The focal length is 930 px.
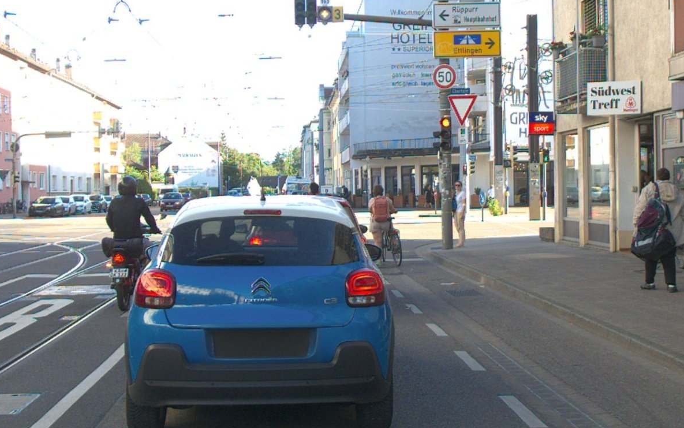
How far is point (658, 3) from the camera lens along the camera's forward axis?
1656cm

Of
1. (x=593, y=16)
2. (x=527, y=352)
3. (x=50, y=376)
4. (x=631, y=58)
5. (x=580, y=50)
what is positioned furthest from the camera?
(x=593, y=16)

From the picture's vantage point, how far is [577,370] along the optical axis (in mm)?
8123

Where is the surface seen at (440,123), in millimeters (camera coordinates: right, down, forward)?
(7861, -6909, 74253)

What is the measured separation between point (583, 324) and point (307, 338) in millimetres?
5876

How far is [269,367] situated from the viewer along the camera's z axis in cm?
555

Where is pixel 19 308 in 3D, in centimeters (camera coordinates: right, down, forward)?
(-429, 120, 1254)

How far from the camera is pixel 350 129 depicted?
74.0 metres

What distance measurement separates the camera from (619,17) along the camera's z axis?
1859 centimetres

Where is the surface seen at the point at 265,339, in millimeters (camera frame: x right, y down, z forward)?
(-445, 701, 5506)

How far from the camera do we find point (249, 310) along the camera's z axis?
558 centimetres

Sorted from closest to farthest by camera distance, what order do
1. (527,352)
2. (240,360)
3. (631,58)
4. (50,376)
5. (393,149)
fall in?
1. (240,360)
2. (50,376)
3. (527,352)
4. (631,58)
5. (393,149)

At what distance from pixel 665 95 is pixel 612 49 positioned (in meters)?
2.71

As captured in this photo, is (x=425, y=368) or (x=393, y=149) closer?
(x=425, y=368)

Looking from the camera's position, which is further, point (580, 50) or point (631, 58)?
point (580, 50)

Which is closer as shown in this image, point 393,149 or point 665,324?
point 665,324

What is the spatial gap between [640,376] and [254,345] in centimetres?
369

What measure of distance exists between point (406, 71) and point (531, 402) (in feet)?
223

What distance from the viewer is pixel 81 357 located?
886 cm

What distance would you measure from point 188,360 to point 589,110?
1374 centimetres

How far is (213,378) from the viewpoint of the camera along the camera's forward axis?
5.47m

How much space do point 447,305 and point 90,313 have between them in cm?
480

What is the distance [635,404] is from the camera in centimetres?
673
